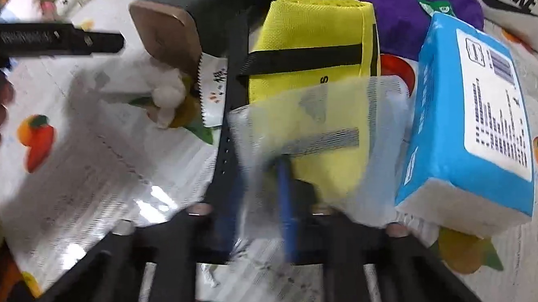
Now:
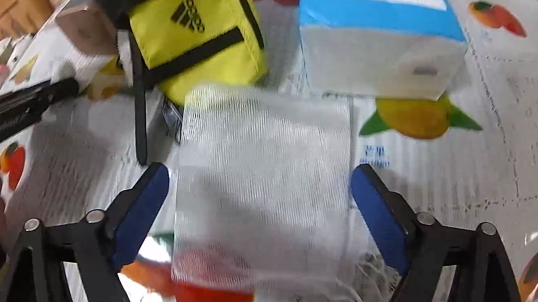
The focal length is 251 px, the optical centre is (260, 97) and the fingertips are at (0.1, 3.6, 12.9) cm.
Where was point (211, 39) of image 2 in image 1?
[328, 134]
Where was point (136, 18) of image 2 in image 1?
[259, 86]
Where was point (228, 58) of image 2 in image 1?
[337, 159]
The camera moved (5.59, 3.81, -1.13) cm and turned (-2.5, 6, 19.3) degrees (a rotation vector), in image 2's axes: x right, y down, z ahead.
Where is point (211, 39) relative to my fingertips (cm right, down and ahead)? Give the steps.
In image 1: (328, 134)
Lens distortion: small
Corrected for the turn = (328, 134) rotated by (2.5, -6, -19.3) degrees = (307, 103)
Disparity in x = 307 - 211 = 96 px
Pixels from centre = 307 - 260 = 47 px
Depth = (focal length * move right - pixels from centre * move ahead) / disparity = (251 * 5.59 - 47 * (-1.13)) / 96 = (1403.09 - (-53.11)) / 96 = 1456.2 / 96 = 15.2 cm
Right of the camera ≈ -3.1 cm
Down from the camera ≈ -3.6 cm
From the fingertips = (right, down, depth) - fingertips = (-3.1, -3.6, 15.2) - (0.1, 3.6, 12.9) = (-3.2, -7.2, 2.3) cm
Between the fingers? no
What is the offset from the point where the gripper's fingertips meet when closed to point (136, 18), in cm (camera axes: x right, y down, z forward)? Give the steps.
In image 1: (259, 86)
Lens distortion: too large to triangulate
Depth by eye ≈ 12.5 cm
Right of the camera ≈ -7.1 cm
Down from the camera ≈ -4.5 cm
From the fingertips = (right, down, depth) - fingertips = (-7.1, -4.5, 12.5) - (0.1, 3.6, 12.9) = (-7.2, -8.1, -0.4) cm
Between the fingers? no
